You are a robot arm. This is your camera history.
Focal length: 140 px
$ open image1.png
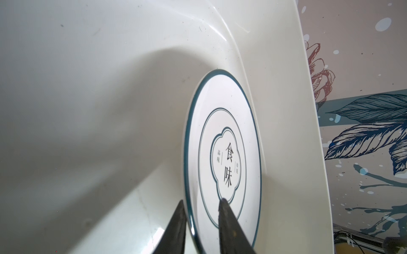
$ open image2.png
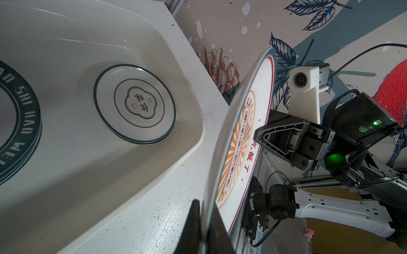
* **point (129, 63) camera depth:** 36.5 centimetres
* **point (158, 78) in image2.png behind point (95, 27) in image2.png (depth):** 10.6 centimetres
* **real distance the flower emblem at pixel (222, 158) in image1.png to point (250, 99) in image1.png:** 10.9 centimetres
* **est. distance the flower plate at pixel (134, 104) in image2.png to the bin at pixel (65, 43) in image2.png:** 15.7 centimetres
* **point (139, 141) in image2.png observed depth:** 30.1 centimetres
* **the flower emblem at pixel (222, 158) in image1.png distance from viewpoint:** 15.1 centimetres
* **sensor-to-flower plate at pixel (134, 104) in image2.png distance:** 33.3 centimetres
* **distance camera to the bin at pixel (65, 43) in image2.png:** 27.7 centimetres
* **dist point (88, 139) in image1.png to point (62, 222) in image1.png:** 4.3 centimetres
